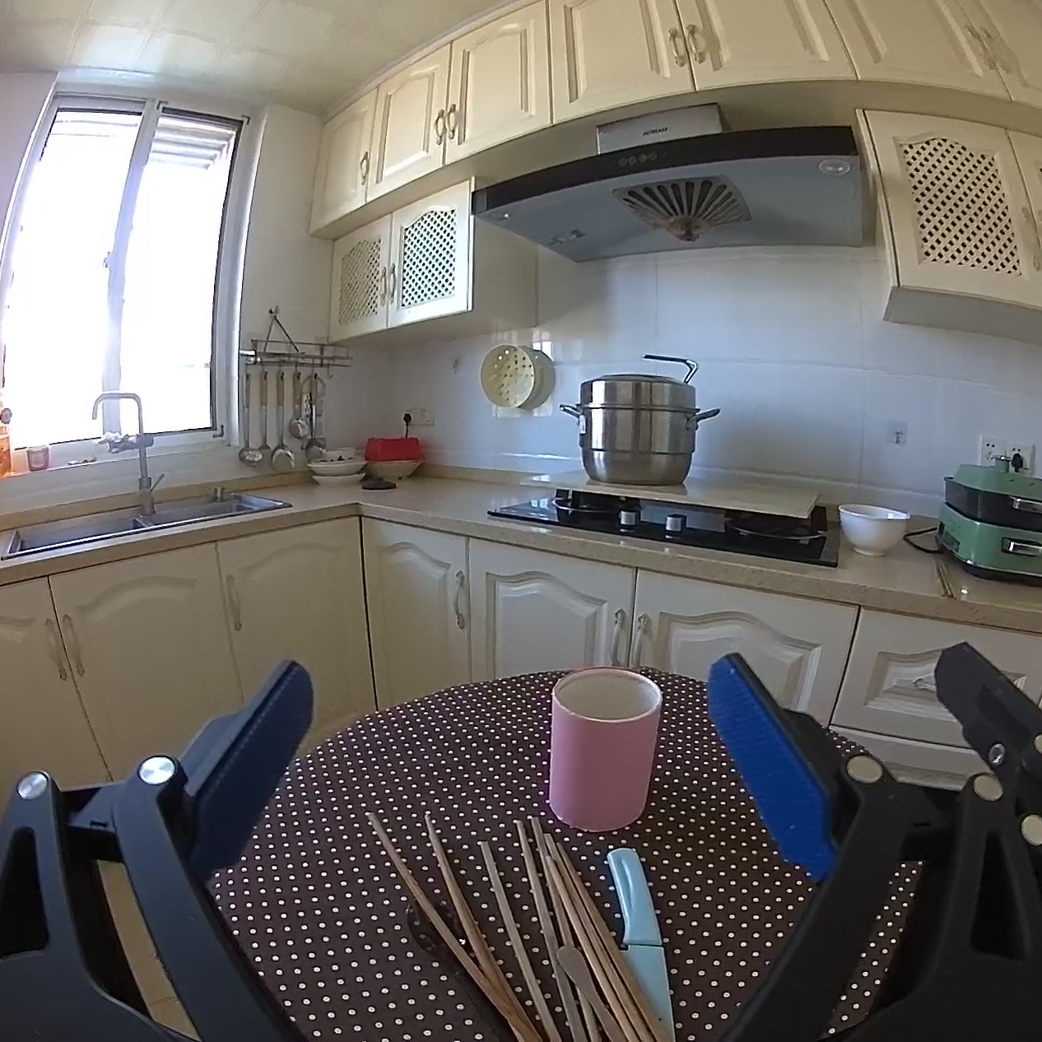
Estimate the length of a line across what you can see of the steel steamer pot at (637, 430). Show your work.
Actual size ≈ 28.4 cm
Edge pixels: (580, 453), (697, 407)
Apparent size = √((697 − 580)² + (453 − 407)²) = 126 px
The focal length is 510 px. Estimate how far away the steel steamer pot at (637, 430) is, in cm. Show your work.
Distance from the camera = focal length × actual size ÷ apparent size = 510 × 28.4 ÷ 126 = 115.0 cm
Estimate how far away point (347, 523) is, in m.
1.315
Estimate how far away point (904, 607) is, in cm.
57.8
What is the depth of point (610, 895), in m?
0.265
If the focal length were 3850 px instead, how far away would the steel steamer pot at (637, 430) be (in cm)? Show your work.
Distance from the camera = focal length × actual size ÷ apparent size = 3850 × 28.4 ÷ 126 = 867.8 cm
